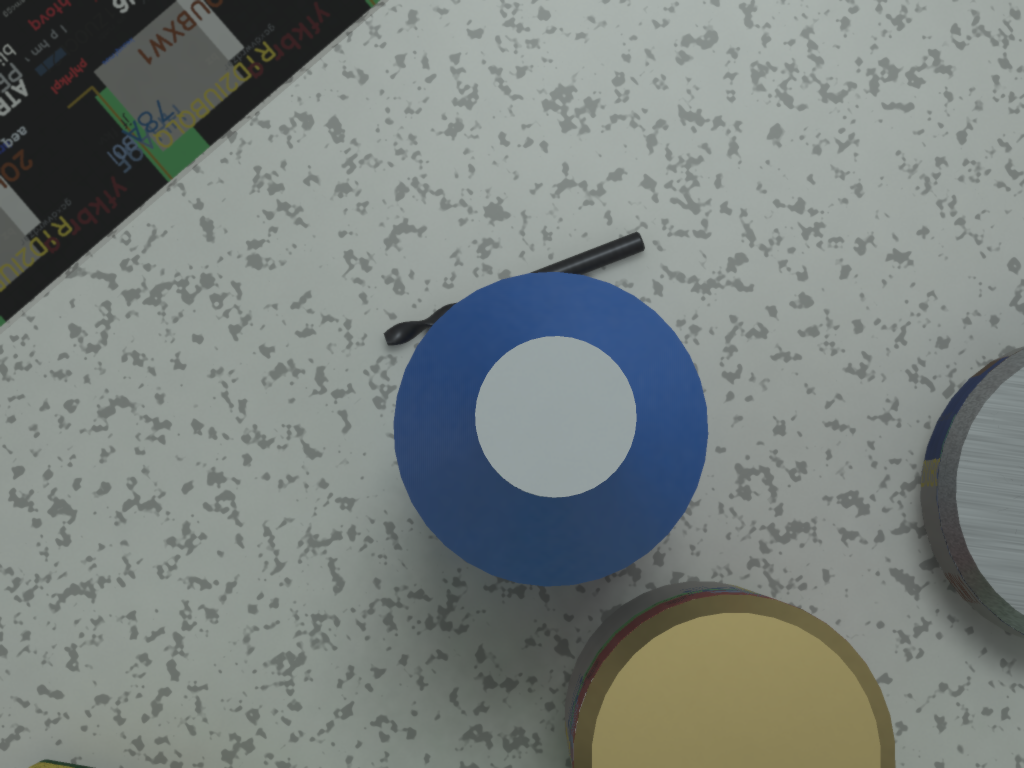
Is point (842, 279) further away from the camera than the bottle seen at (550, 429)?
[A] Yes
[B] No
[A] Yes

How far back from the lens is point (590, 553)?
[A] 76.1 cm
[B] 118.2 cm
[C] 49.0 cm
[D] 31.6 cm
[C] 49.0 cm

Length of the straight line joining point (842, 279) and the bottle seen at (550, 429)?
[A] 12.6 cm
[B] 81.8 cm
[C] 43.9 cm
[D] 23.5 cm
[D] 23.5 cm

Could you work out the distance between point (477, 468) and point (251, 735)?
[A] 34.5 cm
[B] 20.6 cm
[B] 20.6 cm

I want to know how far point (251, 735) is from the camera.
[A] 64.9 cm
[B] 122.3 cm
[A] 64.9 cm

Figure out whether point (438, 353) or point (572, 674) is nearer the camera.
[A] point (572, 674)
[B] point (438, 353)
[B] point (438, 353)

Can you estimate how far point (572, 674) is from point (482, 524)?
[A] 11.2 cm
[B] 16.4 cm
[B] 16.4 cm

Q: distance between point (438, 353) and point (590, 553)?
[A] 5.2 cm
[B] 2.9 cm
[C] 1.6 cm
[A] 5.2 cm

